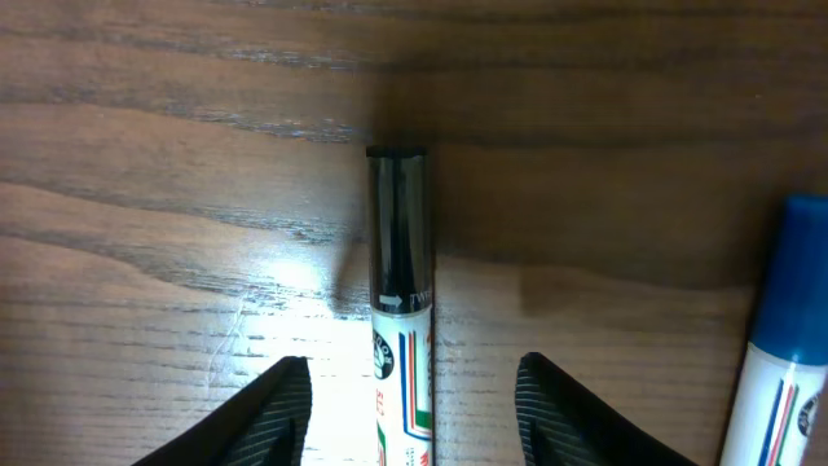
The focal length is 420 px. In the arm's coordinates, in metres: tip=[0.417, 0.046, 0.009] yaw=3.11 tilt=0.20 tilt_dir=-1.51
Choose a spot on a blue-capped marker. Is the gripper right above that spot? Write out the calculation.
Blue-capped marker: at (785, 357)
Spot straight below the gripper: (410, 363)
Offset right in the image ≈ 0.090 m
Offset up in the image ≈ 0.003 m
Image right, in the arm's axes = (cos(yaw), sin(yaw)) = (cos(3.11), sin(3.11)) = (-1.000, 0.032)
Image up, in the arm's axes = (-sin(yaw), cos(yaw)) = (-0.032, -1.000)
Move = offset right * image right + offset up * image up = 0.090 * (-1.000, 0.032) + 0.003 * (-0.032, -1.000) = (-0.090, 0.000) m
Goal = tip + move = (0.417, 0.046) + (-0.090, 0.000) = (0.327, 0.046) m
Distance to move = sqrt((-0.090)^2 + 0.000^2) = 0.090 m
Lined up (within 0.02 m)? 0.090 >= 0.02, so no
